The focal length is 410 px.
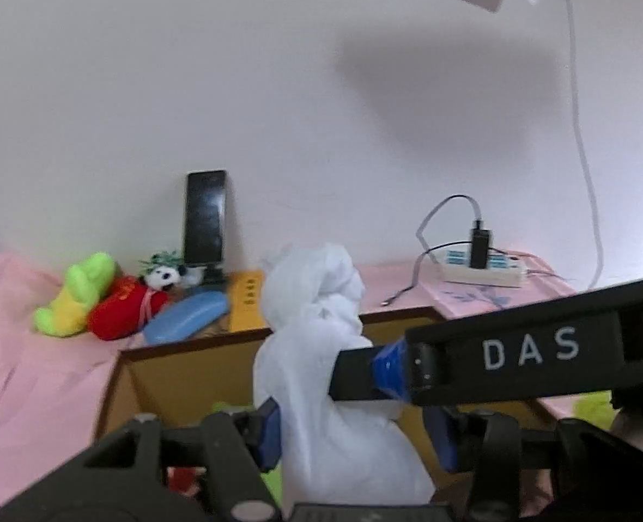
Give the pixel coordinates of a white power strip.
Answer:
(481, 268)

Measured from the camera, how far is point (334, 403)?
0.137 m

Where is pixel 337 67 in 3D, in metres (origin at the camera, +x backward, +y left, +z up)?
(-0.653, -0.018, 0.338)

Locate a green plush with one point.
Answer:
(76, 295)

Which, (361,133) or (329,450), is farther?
(361,133)

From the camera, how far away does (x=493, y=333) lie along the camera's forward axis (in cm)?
7.3

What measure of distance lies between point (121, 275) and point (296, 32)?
1.763 feet

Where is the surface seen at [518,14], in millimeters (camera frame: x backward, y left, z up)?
(-647, -378, 518)

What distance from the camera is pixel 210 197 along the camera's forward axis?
0.667m

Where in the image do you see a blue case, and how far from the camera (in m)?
[187, 317], 0.545 m

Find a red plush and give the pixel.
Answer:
(125, 304)

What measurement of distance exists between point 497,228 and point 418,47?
41.1cm

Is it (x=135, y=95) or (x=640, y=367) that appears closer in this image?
(x=640, y=367)

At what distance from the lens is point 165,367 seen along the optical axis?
34.8cm

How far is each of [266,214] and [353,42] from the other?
0.346 meters

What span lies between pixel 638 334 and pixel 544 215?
0.887m

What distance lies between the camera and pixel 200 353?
0.354 m

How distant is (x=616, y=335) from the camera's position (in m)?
0.055

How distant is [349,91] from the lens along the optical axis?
0.671m

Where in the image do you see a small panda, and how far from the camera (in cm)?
(163, 276), 62.3 cm

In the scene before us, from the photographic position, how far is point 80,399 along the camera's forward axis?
426 mm

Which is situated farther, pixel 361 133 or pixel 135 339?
pixel 361 133
